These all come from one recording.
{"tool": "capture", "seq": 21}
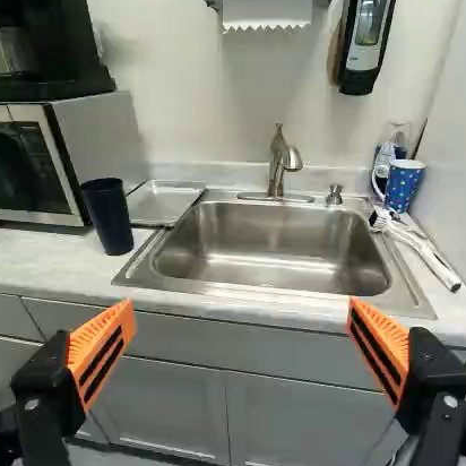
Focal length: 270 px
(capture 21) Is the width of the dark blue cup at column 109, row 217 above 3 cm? yes
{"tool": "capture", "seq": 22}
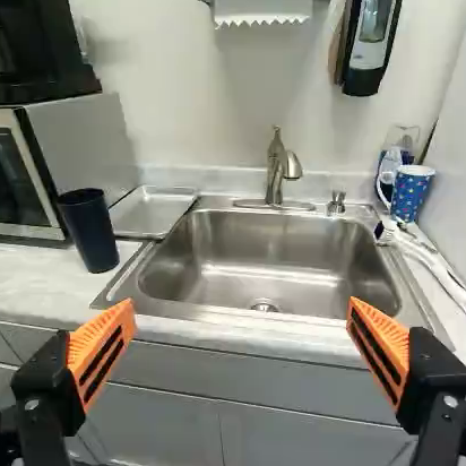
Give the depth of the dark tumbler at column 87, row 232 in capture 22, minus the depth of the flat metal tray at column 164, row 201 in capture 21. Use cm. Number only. -33.8
